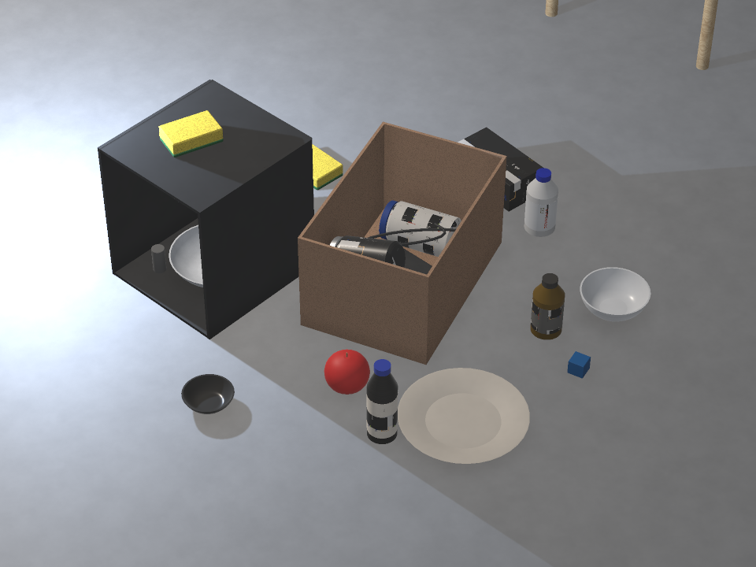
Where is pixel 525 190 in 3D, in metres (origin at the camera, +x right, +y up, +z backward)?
(0.299, 0.187, -3.978)

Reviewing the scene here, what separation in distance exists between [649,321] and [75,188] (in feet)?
3.948

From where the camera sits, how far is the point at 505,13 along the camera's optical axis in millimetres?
4497

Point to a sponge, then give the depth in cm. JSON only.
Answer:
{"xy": [190, 133], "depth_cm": 360.8}

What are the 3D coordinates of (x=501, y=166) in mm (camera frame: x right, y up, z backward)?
(235, 223, -3746)

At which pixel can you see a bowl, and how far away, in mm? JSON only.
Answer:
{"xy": [615, 294], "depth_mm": 3790}

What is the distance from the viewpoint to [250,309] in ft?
12.329

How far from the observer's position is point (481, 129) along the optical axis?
4179 mm

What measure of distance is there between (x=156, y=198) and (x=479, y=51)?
0.937 m

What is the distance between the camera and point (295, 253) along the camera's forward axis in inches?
149.09

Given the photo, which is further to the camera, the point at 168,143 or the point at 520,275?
the point at 520,275

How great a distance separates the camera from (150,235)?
3860 mm

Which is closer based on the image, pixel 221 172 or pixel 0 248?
pixel 221 172

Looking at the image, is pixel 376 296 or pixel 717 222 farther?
pixel 717 222

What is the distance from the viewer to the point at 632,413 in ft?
11.691

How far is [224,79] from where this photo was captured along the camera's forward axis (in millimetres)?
4308

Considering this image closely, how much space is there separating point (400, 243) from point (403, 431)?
0.386 metres

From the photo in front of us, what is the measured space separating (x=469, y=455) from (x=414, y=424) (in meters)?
0.124

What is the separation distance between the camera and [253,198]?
359.3cm
